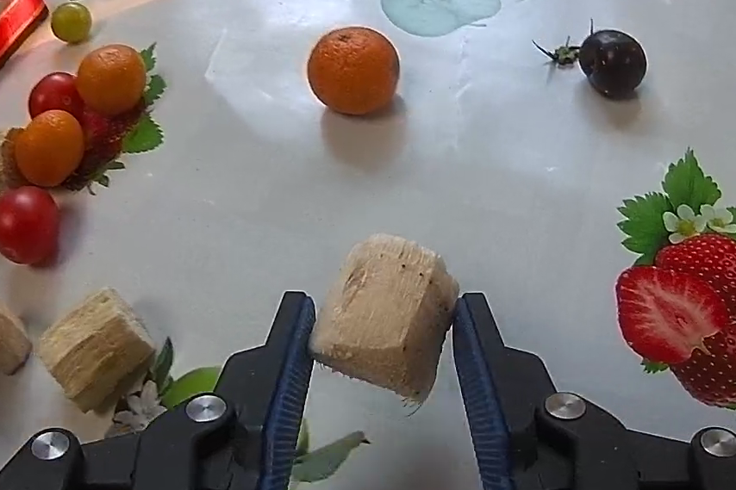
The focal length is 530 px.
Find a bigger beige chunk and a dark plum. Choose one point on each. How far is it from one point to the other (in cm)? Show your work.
Bigger beige chunk: at (386, 325), depth: about 10.6 cm
Dark plum: at (613, 63), depth: about 19.1 cm
Gap in the image plane: about 11.7 cm
Depth gap = 19.1 - 10.6 = 8.5 cm
Distance = sqrt(gap in the image plane^2 + depth gap^2) = sqrt(11.7^2 + 8.5^2) = 14.5 cm
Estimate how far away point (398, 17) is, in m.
0.253
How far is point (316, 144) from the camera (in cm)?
20.8
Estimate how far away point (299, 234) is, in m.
0.183
